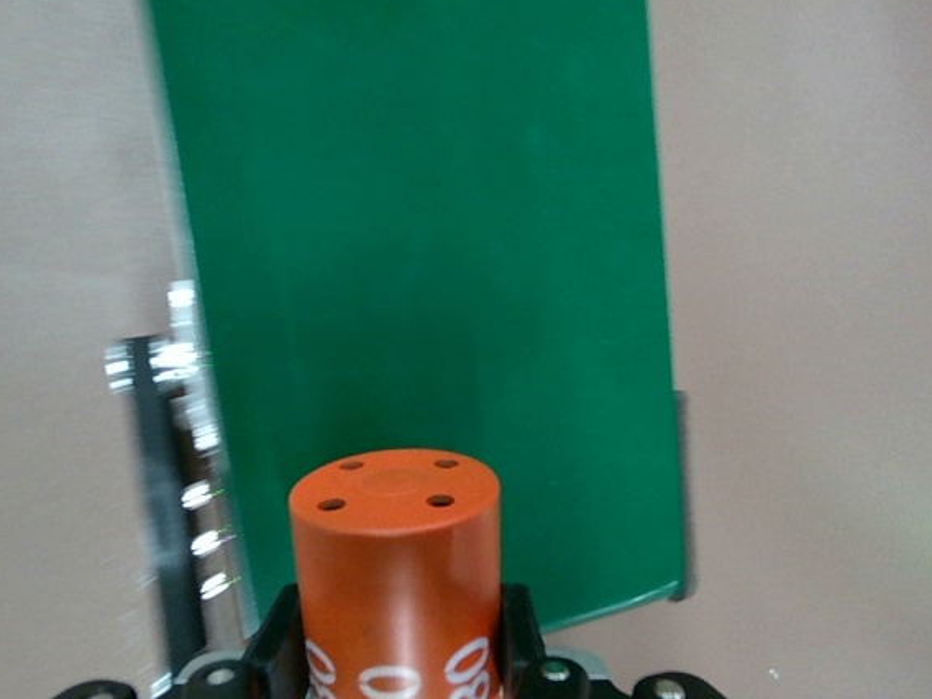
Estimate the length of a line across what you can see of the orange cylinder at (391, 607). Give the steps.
True size ~ 4.0 cm
Endpoints: (303, 608), (498, 606)
Apparent size = sqrt((498 - 303)**2 + (608 - 606)**2) = 195 px
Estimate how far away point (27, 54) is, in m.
0.215
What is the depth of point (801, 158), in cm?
31.0
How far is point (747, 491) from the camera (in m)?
0.320
